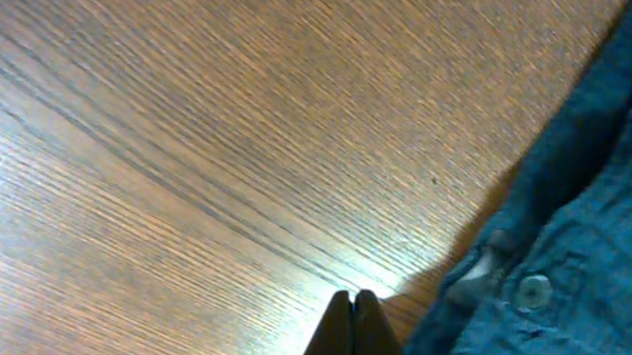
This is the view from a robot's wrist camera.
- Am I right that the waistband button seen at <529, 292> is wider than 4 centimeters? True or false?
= false
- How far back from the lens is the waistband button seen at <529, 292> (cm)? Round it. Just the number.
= 19
